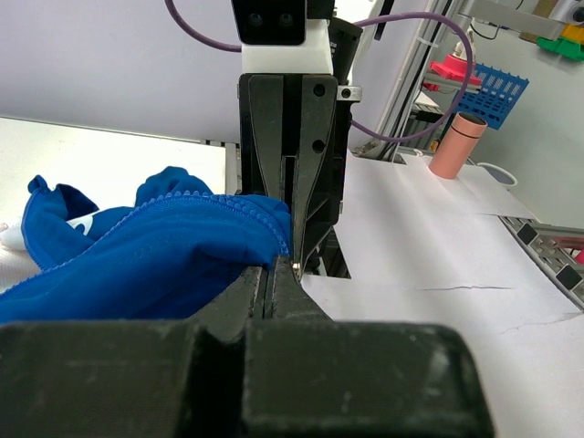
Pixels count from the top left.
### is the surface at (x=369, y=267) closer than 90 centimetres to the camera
yes

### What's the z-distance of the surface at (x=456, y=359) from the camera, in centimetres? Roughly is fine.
3 centimetres

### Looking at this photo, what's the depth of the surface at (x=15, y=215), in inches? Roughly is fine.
17 inches

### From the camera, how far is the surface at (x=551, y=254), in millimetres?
632 millimetres

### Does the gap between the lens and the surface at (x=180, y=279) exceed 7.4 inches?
no

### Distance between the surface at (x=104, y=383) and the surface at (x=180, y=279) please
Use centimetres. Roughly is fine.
9 centimetres

